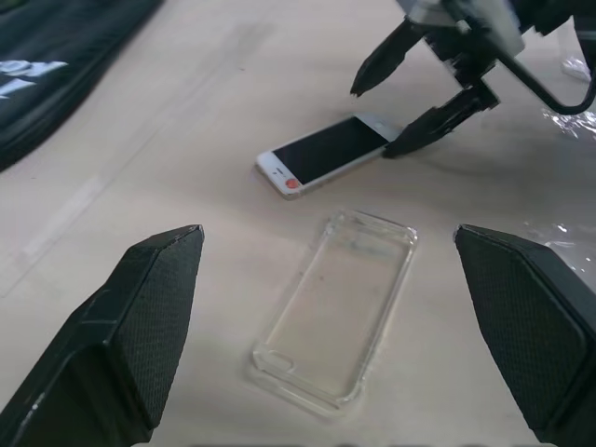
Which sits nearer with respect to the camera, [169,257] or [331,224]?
[169,257]

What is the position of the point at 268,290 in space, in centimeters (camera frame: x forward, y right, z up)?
(21.5, -1.7, -3.8)

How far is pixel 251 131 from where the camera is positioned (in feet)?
1.043

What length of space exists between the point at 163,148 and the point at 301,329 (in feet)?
0.674

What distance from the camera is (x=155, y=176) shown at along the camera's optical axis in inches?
11.46

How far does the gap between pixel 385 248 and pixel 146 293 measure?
7.12 inches

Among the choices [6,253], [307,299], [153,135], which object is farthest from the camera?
[153,135]

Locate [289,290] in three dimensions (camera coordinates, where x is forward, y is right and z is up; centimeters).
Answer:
(21.5, -0.5, -3.8)

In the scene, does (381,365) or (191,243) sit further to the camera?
(381,365)

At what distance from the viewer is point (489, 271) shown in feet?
0.278

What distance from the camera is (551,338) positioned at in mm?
63

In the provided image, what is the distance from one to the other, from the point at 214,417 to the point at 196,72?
356 millimetres

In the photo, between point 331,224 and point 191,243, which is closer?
point 191,243

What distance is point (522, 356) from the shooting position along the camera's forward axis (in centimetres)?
7.2

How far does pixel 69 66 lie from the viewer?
1.244 feet

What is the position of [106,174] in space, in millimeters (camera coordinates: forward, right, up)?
(299, -157, 41)

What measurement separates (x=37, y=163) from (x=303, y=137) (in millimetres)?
233

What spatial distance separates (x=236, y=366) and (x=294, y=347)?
0.031 meters

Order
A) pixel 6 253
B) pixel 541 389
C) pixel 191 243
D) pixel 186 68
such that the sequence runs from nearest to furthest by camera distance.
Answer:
pixel 541 389
pixel 191 243
pixel 6 253
pixel 186 68

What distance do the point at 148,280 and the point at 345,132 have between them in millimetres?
259

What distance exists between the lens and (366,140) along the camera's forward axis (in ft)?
0.970

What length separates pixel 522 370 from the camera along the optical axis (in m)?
0.071

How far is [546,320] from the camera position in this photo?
6.5 centimetres
